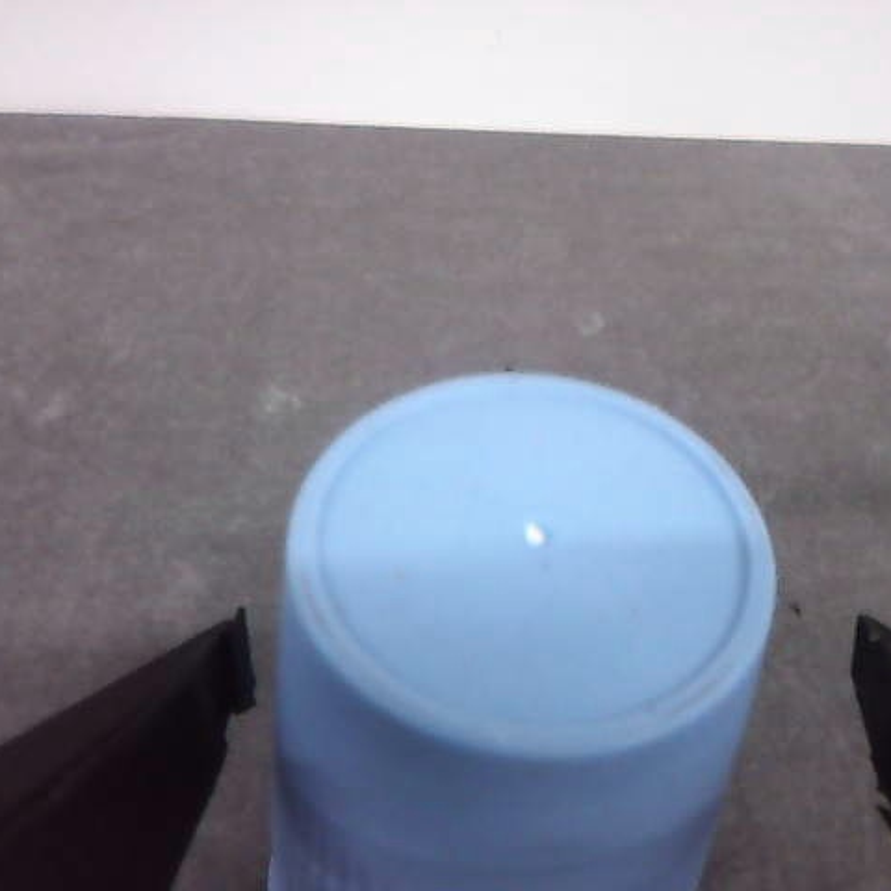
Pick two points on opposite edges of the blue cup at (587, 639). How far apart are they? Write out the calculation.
Real size ≈ 5.3 cm
Opposite edges: (281, 627), (763, 646)
Apparent size = √((763 - 281)² + (646 - 627)²) = 482 px
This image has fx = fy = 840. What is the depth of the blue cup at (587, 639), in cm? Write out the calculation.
Distance from the camera = focal length · real size / apparent size = 840 · 5.3 / 482 = 9.2 cm
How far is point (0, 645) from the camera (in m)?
0.199
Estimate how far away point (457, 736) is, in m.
0.081
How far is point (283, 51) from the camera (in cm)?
38.4
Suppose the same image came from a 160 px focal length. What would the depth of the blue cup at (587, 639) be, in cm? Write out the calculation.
Distance from the camera = focal length · real size / apparent size = 160 · 5.3 / 482 = 1.8 cm
